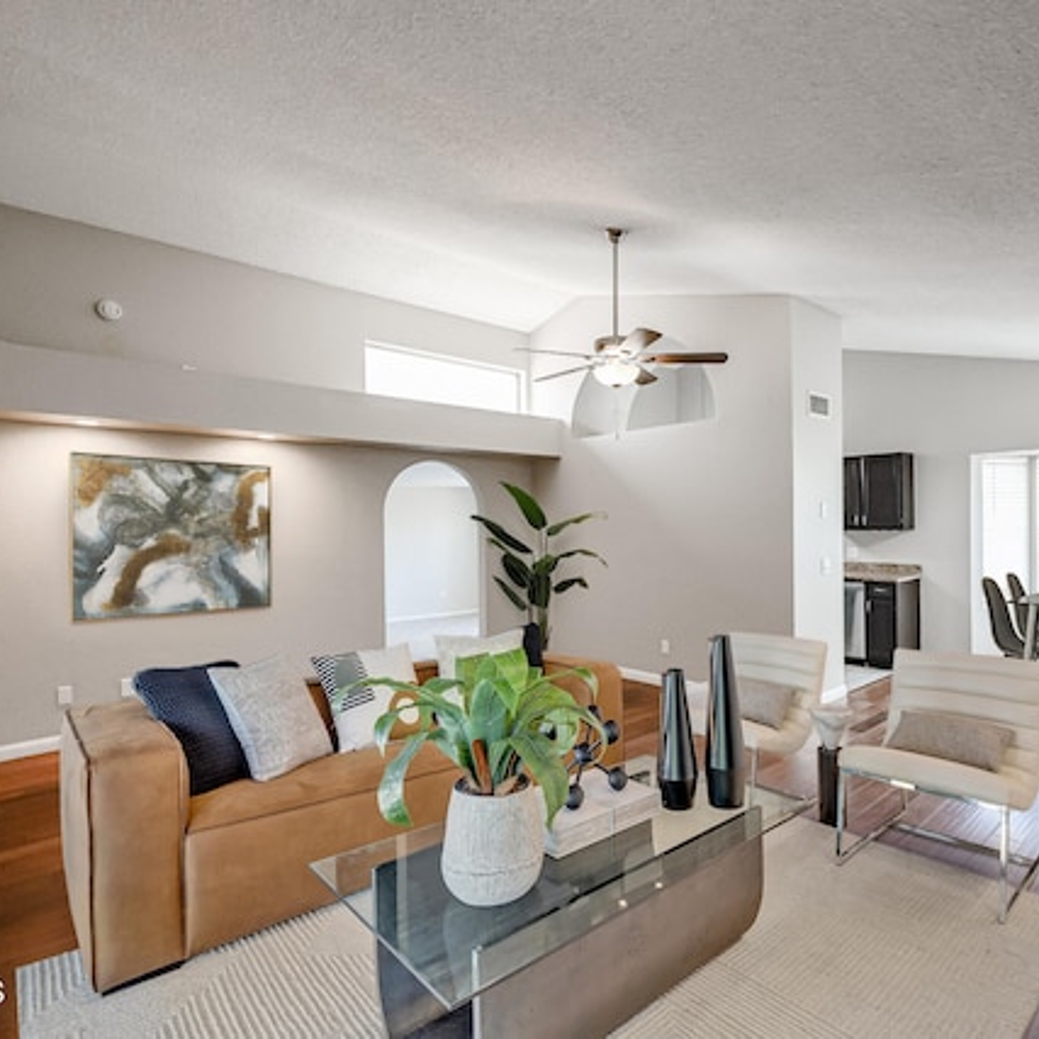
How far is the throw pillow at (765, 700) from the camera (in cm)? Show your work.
Opposite edges: (739, 702), (799, 702)
True size ≈ 28.7 cm
Size in the image = 799 - 739 = 60 px
Focal length ≈ 730 px
Depth = focal length · true size / size in the image = 730 · 28.7 / 60 = 349.2 cm
